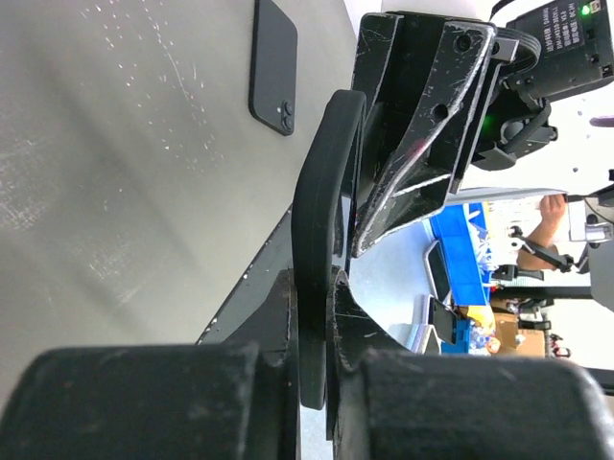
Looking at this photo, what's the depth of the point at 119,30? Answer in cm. 26.9 cm
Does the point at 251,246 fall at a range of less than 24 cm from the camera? Nope
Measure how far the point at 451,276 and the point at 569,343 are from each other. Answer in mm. 4142 mm
